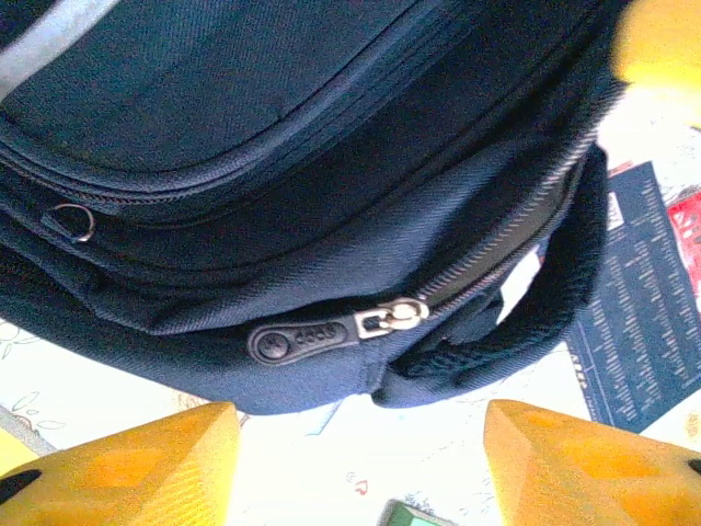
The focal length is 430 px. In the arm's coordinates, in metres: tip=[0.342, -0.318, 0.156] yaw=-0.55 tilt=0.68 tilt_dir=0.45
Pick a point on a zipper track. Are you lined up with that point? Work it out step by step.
Zipper track: pixel (565, 159)
Where the gripper would land if lowered vertically: (307, 387)
Gap right in the picture ≈ 0.046 m
Gap up in the picture ≈ 0.059 m
Picture right, in the arm's axes = (cos(yaw), sin(yaw)) = (cos(-0.55), sin(-0.55)) = (0.853, -0.523)
Picture up, in the arm's axes = (-sin(yaw), cos(yaw)) = (0.523, 0.853)
Move = gap right × picture right + gap up × picture up = 0.046 × (0.853, -0.523) + 0.059 × (0.523, 0.853) = (0.070, 0.026) m
Target = tip + move = (0.342, -0.318) + (0.070, 0.026) = (0.412, -0.292) m
Length of the move = √(0.070² + 0.026²) = 0.075 m
Lined up (within 0.02 m)? 0.075 ≥ 0.02, so no
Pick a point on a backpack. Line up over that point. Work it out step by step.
Backpack: pixel (274, 207)
Where the gripper would land if lowered vertically: (307, 387)
Gap right in the picture ≈ -0.012 m
Gap up in the picture ≈ 0.054 m
Picture right, in the arm's axes = (cos(yaw), sin(yaw)) = (cos(-0.55), sin(-0.55)) = (0.853, -0.523)
Picture up, in the arm's axes = (-sin(yaw), cos(yaw)) = (0.523, 0.853)
Move = gap right × picture right + gap up × picture up = -0.012 × (0.853, -0.523) + 0.054 × (0.523, 0.853) = (0.018, 0.052) m
Target = tip + move = (0.342, -0.318) + (0.018, 0.052) = (0.360, -0.266) m
Length of the move = √(0.018² + 0.052²) = 0.055 m
Lined up before moving (within 0.02 m)? 0.055 ≥ 0.02, so no
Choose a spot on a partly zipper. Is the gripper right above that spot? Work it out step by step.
Partly zipper: pixel (276, 344)
Where the gripper would land if lowered vertically: (307, 387)
Gap right in the picture ≈ -0.012 m
Gap up in the picture ≈ 0.015 m
Picture right, in the arm's axes = (cos(yaw), sin(yaw)) = (cos(-0.55), sin(-0.55)) = (0.853, -0.523)
Picture up, in the arm's axes = (-sin(yaw), cos(yaw)) = (0.523, 0.853)
Move = gap right × picture right + gap up × picture up = -0.012 × (0.853, -0.523) + 0.015 × (0.523, 0.853) = (-0.002, 0.019) m
Target = tip + move = (0.342, -0.318) + (-0.002, 0.019) = (0.340, -0.299) m
Length of the move = √((-0.002)² + 0.019²) = 0.019 m
Lined up (within 0.02 m)? 0.019 < 0.02, so yes
